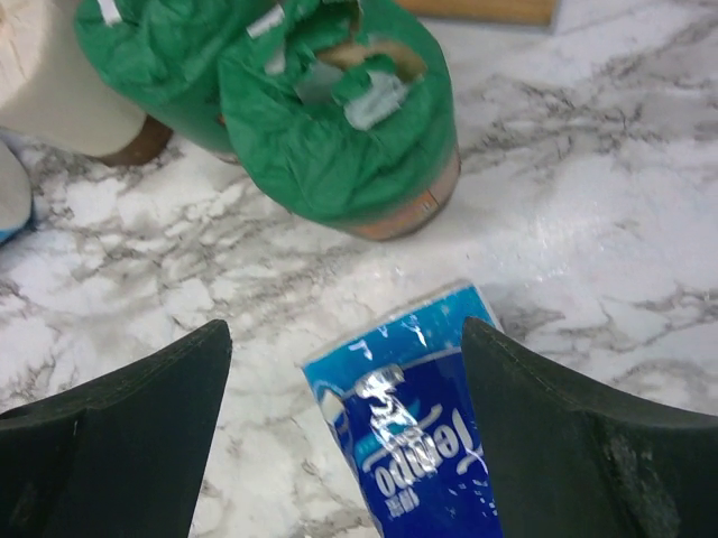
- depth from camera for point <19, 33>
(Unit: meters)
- 0.258 m.
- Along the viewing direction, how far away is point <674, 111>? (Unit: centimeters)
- 26.6 cm.
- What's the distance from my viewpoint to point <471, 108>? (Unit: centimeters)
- 29.8 cm.
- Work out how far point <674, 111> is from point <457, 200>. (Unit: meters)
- 0.140 m.
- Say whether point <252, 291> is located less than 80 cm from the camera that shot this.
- Yes.
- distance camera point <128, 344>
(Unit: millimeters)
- 362 mm.
